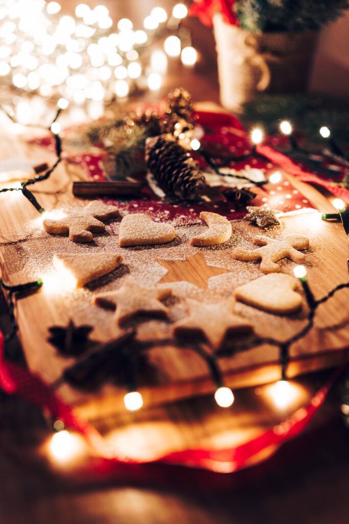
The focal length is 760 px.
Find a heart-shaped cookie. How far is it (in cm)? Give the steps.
Pixel: (271, 293)
Edges: (235, 290), (301, 296)
Size in the image = √((301 - 235)² + (296 - 290)²) = 66 px
Physical size ≈ 5.8 cm
Depth = focal length × physical size / size in the image = 760 × 5.8 / 66 = 66.8 cm
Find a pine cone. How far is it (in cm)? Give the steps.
Pixel: (173, 168)
Edges: (149, 137), (196, 197)
Size in the image = √((196 - 149)² + (197 - 137)²) = 76 px
Physical size ≈ 8.2 cm
Depth = focal length × physical size / size in the image = 760 × 8.2 / 76 = 82.0 cm
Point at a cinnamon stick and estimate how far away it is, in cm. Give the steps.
Pixel: (106, 188)
Edges: (72, 189), (141, 187)
Size in the image = √((141 - 72)² + (189 - 187)²) = 69 px
Physical size ≈ 7.4 cm
Depth = focal length × physical size / size in the image = 760 × 7.4 / 69 = 81.5 cm
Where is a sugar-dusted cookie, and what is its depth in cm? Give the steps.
Pixel: (212, 323)
Edges: (177, 322), (252, 325)
Size in the image = √((252 - 177)² + (325 - 322)²) = 75 px
Physical size ≈ 6.1 cm
Depth = focal length × physical size / size in the image = 760 × 6.1 / 75 = 61.8 cm
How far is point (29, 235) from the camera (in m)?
0.75
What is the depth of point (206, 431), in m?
0.59
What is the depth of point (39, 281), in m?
0.68
